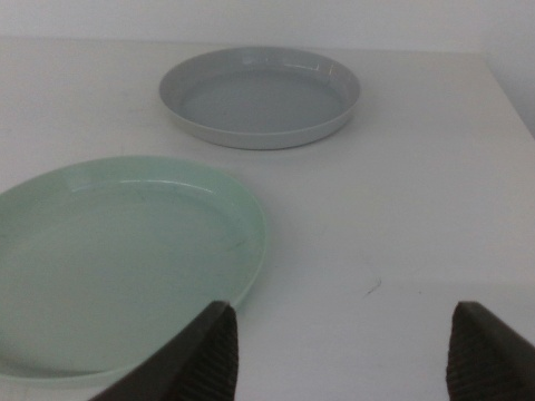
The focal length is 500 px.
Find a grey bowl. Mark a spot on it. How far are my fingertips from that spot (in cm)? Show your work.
Where the fingertips would meet: at (343, 338), depth ≈ 11.9 cm
Grey bowl: at (261, 95), depth ≈ 50.6 cm
Forward = object depth - fingertip depth = 50.6 - 11.9 = 38.7 cm
Right of the fingertips ≈ -5.9 cm
Down from the fingertips ≈ -14.0 cm
Straight-line distance = sqrt(forward^2 + right^2 + down^2) = sqrt(38.7^2 + (-5.9)^2 + (-14.0)^2) = 41.6 cm
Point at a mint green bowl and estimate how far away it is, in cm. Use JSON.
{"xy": [96, 262], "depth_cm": 30.9}
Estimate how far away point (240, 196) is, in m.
0.36
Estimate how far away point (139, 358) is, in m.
0.25
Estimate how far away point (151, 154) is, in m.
0.41
